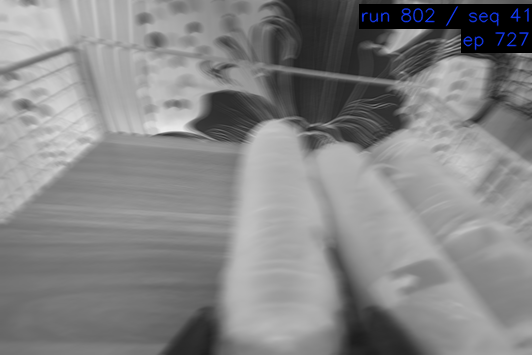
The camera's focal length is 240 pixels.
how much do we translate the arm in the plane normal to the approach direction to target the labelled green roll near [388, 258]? right by 3.9cm / up by 2.0cm
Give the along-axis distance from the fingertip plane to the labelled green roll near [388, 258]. 1.1cm
